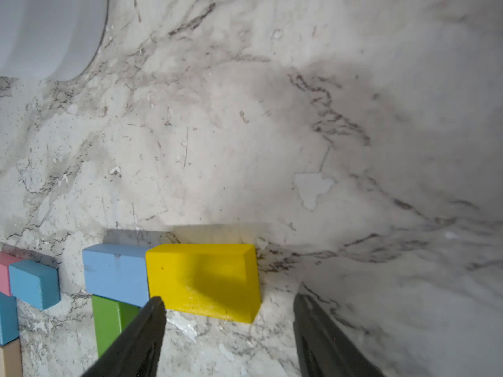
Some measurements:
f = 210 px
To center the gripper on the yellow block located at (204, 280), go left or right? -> Left.
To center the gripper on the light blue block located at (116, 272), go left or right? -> Left.
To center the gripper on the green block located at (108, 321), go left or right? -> Left.
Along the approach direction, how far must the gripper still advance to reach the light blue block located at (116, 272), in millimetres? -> Approximately 34 mm.
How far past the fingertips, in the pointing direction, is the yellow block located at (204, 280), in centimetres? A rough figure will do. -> Approximately 1 cm.
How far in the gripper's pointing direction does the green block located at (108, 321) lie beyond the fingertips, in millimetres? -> Approximately 25 mm.
